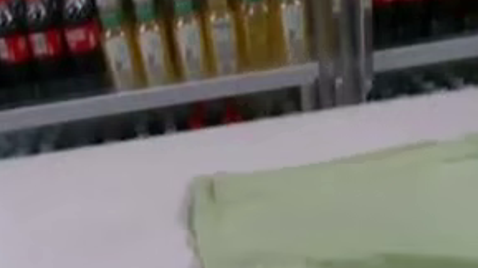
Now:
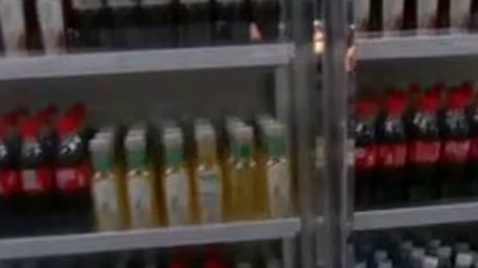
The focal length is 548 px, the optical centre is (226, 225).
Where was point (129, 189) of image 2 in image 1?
[141, 45]
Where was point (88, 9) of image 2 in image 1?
out of view
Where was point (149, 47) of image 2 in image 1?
out of view
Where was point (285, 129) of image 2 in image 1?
out of view
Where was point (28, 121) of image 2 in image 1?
out of view
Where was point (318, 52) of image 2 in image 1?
out of view
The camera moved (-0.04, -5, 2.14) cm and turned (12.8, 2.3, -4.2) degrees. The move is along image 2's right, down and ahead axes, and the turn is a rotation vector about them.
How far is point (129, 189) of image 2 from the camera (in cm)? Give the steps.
In image 1: (141, 45)
Lens distortion: small
With the camera's turn undone = (141, 45) rotated by (-12.8, -2.3, 4.2) degrees = (131, 166)
Parallax in y = 166 − 189 = -23 px
Pixels from centre = 166 − 225 = -59 px
Depth = (focal length × move down − pixels from centre × move ahead) ÷ parallax = (548 × (-5) − (-59) × 2.14) ÷ (-23) = (-2740 − (-126.26)) ÷ (-23) = -2613.74 ÷ (-23) = 113.6 cm
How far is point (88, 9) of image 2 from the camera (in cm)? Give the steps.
In image 1: out of view, so can't triangulate
Depth by eye ≈ 107.9 cm
